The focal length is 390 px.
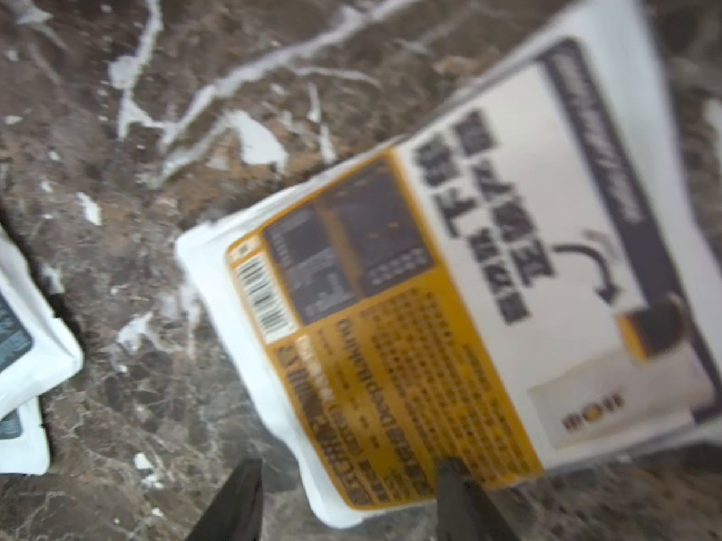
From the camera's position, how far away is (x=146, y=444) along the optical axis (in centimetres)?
15.0

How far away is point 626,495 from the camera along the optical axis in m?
0.103

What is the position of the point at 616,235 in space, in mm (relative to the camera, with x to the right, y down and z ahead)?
(59, -8, 92)

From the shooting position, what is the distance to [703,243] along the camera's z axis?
89 mm

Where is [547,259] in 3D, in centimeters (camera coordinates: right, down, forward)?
(4.5, -0.3, 9.6)

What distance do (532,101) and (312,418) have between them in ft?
0.332

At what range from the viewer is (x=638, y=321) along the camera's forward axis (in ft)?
0.309

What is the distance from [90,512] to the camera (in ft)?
0.548

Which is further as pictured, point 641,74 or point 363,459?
point 363,459

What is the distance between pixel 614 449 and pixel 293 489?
3.80 inches

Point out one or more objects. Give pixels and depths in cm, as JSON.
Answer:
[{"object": "orange-yellow pouch", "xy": [487, 272], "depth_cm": 10.0}, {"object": "lone orange pouch", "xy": [457, 302], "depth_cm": 10.3}]

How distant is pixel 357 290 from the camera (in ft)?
0.356

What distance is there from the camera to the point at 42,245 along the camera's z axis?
14.8 cm

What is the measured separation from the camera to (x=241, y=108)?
11.3cm

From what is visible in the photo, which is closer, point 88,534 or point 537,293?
point 537,293

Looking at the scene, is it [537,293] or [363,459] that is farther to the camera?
[363,459]

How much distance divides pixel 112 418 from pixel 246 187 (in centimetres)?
10.8

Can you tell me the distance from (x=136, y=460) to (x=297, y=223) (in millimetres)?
118
